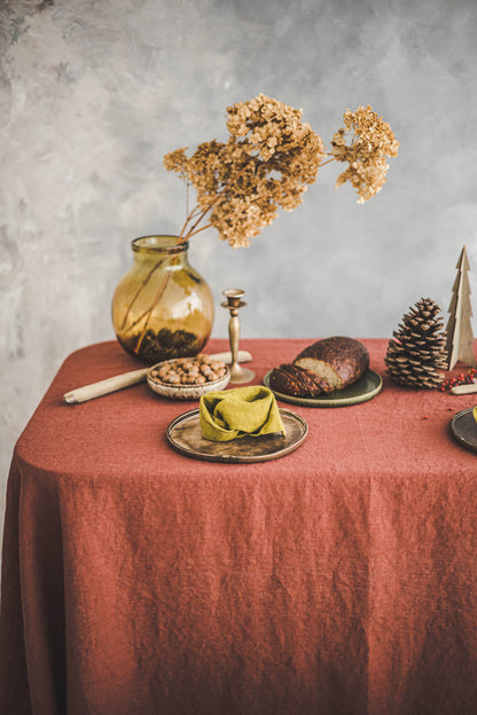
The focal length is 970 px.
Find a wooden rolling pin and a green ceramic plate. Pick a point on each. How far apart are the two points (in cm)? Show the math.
Wooden rolling pin: pixel (130, 380), depth ≈ 197.7 cm
Green ceramic plate: pixel (337, 395), depth ≈ 190.8 cm
Gap across the image ≈ 41.5 cm
Depth gap = 197.7 - 190.8 = 6.9 cm
Straight-line distance = sqrt(gap across the image^2 + depth gap^2) = sqrt(41.5^2 + 6.9^2) = 42.1 cm
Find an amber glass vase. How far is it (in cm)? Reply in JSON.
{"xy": [162, 303], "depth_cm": 200.1}
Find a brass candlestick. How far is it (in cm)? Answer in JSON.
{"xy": [235, 334], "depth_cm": 201.6}
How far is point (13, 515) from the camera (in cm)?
173.6
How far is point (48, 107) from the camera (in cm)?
261.0
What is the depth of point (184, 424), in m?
1.808
